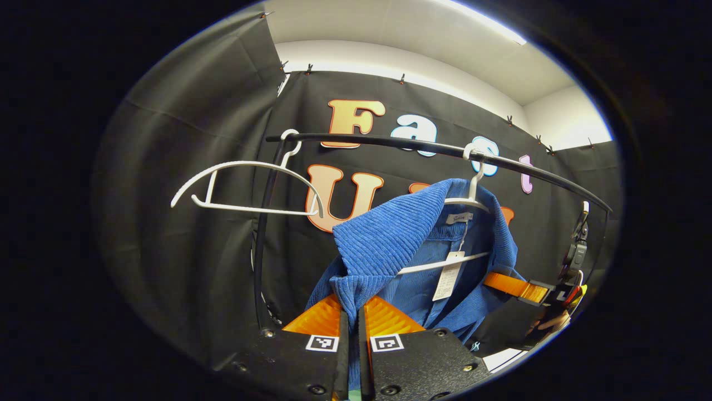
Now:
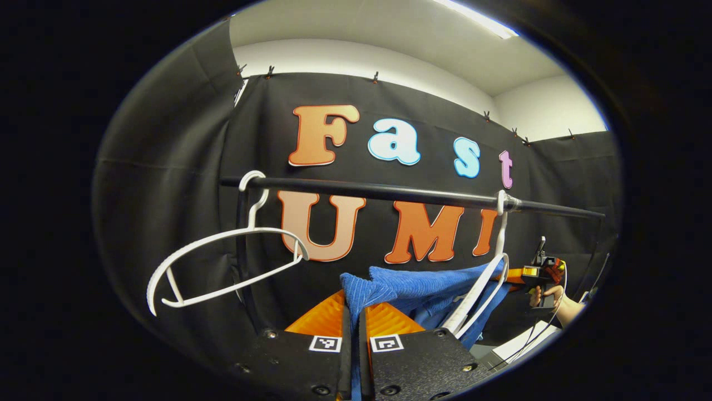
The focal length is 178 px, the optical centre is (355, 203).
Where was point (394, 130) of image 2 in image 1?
[415, 125]
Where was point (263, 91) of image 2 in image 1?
[303, 84]
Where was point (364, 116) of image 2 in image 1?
[389, 111]
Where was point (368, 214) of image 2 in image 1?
[384, 196]
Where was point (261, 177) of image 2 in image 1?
[297, 134]
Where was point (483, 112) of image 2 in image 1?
[506, 116]
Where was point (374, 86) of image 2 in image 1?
[401, 86]
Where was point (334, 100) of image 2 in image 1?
[364, 96]
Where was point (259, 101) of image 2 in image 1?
[299, 93]
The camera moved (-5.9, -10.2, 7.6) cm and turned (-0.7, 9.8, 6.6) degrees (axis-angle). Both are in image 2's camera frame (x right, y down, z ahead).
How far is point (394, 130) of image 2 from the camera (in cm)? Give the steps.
Same point in image 1: (415, 125)
Lens distortion: too large to triangulate
Estimated depth ≈ 69.8 cm
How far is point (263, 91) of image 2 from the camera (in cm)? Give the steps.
Same point in image 1: (303, 84)
Lens distortion: too large to triangulate
Estimated depth ≈ 60.9 cm
